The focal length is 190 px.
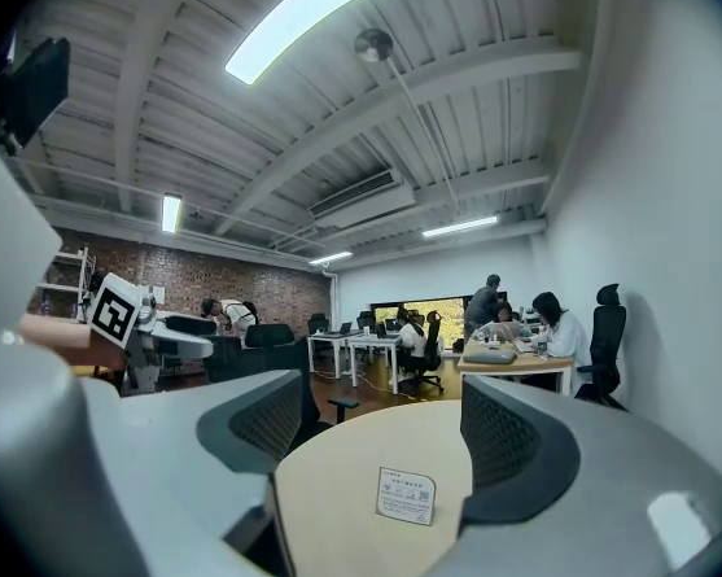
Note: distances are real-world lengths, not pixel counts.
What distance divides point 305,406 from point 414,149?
2607mm

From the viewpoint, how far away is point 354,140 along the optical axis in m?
1.76

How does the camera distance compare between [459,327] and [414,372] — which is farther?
[459,327]

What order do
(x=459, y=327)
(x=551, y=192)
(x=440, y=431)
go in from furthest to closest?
(x=459, y=327) → (x=551, y=192) → (x=440, y=431)

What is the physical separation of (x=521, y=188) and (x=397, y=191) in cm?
214.5

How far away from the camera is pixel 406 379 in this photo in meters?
2.65

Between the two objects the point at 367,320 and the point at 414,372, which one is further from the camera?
the point at 367,320

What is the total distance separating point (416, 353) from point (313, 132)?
2748 millimetres

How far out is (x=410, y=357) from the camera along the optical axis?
2.45 m

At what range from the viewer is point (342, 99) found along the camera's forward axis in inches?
49.93

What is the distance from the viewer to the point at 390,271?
4.81m

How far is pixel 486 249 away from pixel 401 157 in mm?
2709

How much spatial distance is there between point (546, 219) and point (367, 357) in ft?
14.88

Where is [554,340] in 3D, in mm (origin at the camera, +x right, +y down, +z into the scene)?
(1329, 383, 976)

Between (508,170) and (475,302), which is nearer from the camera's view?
(508,170)

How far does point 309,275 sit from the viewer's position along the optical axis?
5.30 metres

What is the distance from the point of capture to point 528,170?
5.571 feet

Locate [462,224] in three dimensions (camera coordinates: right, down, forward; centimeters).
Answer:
(146.0, -92.3, 253.4)

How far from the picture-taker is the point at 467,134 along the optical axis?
1.54 meters

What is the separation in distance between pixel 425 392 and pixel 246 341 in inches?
87.70

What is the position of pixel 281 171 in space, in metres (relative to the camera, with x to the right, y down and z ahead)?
(-0.856, -1.215, 1.821)

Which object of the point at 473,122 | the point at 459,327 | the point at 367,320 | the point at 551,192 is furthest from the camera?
the point at 367,320

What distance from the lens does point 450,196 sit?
92.39 inches
